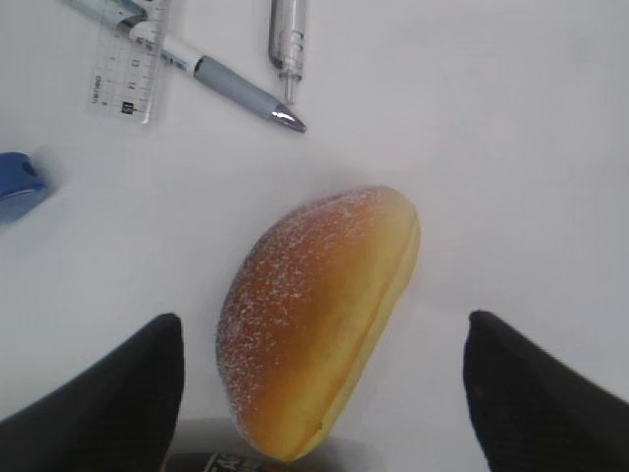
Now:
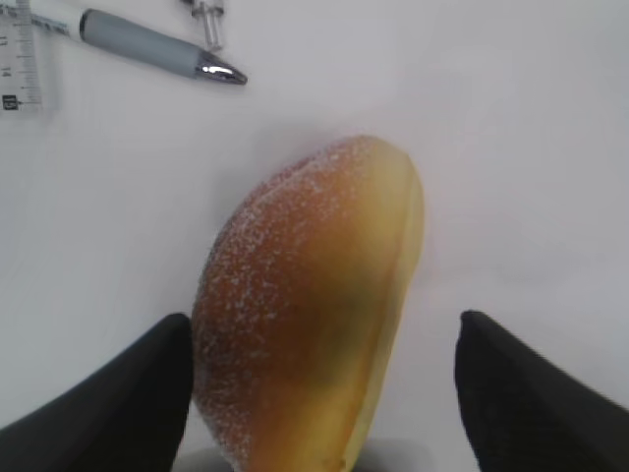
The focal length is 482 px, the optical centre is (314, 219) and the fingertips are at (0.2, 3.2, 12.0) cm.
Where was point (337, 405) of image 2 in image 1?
[327, 376]
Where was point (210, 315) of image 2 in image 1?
[253, 286]
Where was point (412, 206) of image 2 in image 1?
[411, 241]
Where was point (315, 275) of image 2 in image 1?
[334, 273]
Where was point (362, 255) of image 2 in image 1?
[369, 267]
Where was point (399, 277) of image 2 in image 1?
[392, 291]
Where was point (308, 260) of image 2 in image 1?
[330, 261]
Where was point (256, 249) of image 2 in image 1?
[295, 246]
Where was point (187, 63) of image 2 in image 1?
[265, 108]
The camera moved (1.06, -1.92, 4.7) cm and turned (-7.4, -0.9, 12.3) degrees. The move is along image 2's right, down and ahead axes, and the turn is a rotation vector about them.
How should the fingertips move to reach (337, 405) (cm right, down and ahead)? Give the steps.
Same point in image 1: (327, 376)
Lens distortion: small
Without the rotation = (327, 376) rotated by (7.4, 0.9, -12.3) degrees = (360, 303)
Shift in y = 303 - 405 = -102 px
Pixels from centre = 303 - 219 = 84 px
Depth = (focal length * move down - pixels from centre * move ahead) / shift = (482 * (-1.92) - 84 * 4.7) / (-102) = (-925.44 - 394.8) / (-102) = -1320.24 / (-102) = 12.9 cm
Right of the camera = (x - centre x) * depth / focal length = (337 - 314) * 12.9 / 482 = 0.6 cm
Down from the camera = (y - centre y) * depth / focal length = (405 - 219) * 12.9 / 482 = 5.0 cm
Offset = (right, down, depth) - fingertips = (0.6, 5.0, 12.9) - (0.2, 3.2, 12.0) = (0.4, 1.8, 0.9) cm
Would the fingertips close on that exact spot? no
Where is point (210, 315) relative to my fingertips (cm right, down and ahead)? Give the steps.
Same point in image 1: (253, 286)
Lens distortion: small
Without the rotation = (253, 286) rotated by (7.4, 0.9, -12.3) degrees = (270, 234)
Shift in y = 234 - 315 = -81 px
Pixels from centre = 234 - 219 = 15 px
Depth = (focal length * move down - pixels from centre * move ahead) / shift = (482 * (-1.92) - 15 * 4.7) / (-81) = (-925.44 - 70.5) / (-81) = -995.94 / (-81) = 12.3 cm
Right of the camera = (x - centre x) * depth / focal length = (210 - 314) * 12.3 / 482 = -2.7 cm
Down from the camera = (y - centre y) * depth / focal length = (315 - 219) * 12.3 / 482 = 2.4 cm
Offset = (right, down, depth) - fingertips = (-2.7, 2.4, 12.3) - (0.2, 3.2, 12.0) = (-2.9, -0.8, 0.3) cm
Would the fingertips close on that exact spot? maybe
